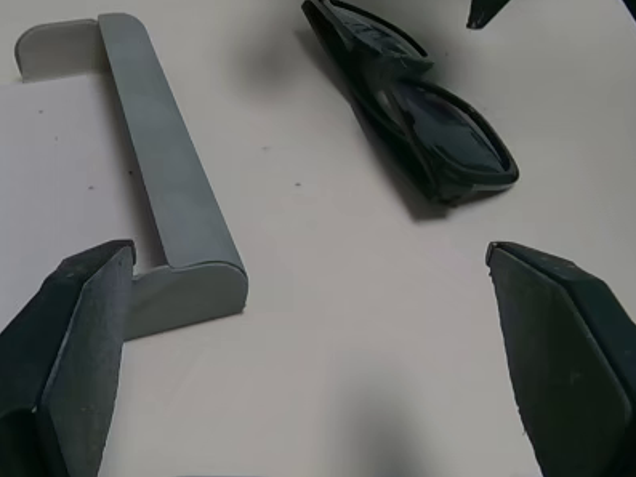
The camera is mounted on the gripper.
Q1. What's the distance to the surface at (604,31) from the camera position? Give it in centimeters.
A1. Approximately 33.6 cm

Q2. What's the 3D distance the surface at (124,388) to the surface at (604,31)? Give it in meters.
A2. Approximately 0.301 m

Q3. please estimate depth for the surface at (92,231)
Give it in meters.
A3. Approximately 0.208 m

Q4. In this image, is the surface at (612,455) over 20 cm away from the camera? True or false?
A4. False

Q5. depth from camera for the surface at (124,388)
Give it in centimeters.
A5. Approximately 16.9 cm

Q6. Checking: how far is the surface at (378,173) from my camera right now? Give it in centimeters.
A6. Approximately 24.0 cm

